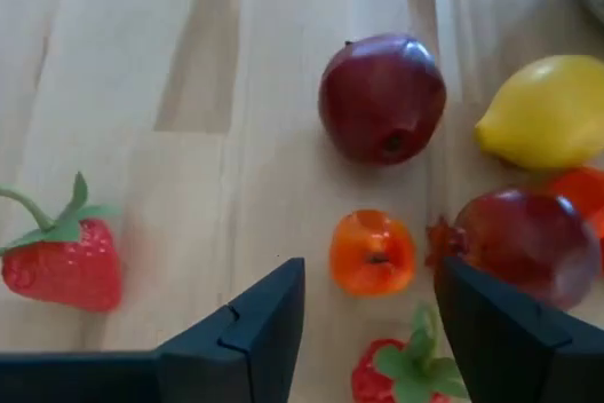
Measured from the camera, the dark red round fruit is 4.3 inches away.
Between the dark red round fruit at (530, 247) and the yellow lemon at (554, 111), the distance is 2.0 inches.
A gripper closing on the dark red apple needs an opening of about 1.8 inches.
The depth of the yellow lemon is 5.0 inches.
